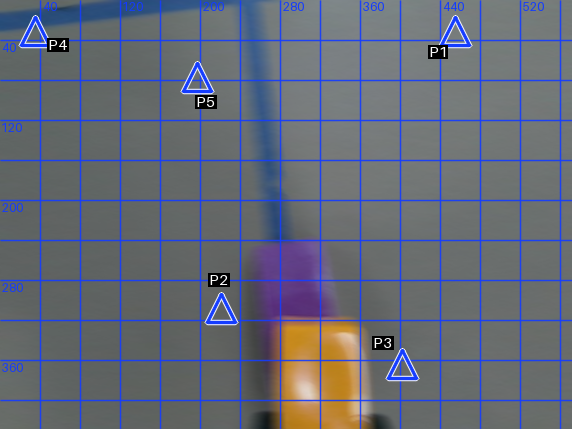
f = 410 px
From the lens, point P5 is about 0.22 meters away.
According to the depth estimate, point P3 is 0.21 meters from the camera.
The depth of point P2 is 0.21 meters.
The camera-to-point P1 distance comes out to 0.22 meters.
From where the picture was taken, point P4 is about 0.22 meters away.
